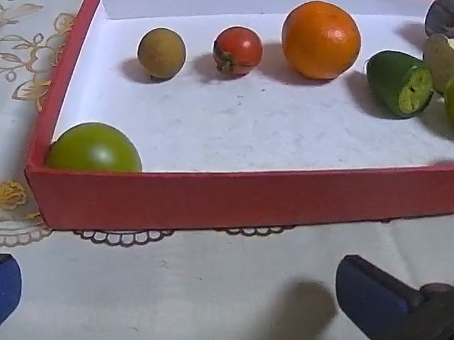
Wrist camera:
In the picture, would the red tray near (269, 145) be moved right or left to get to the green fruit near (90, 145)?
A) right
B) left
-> B)
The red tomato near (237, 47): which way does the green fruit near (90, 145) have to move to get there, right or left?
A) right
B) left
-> A)
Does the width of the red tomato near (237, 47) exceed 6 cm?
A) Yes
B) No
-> B)
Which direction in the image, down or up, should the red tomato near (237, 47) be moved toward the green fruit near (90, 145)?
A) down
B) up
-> A)
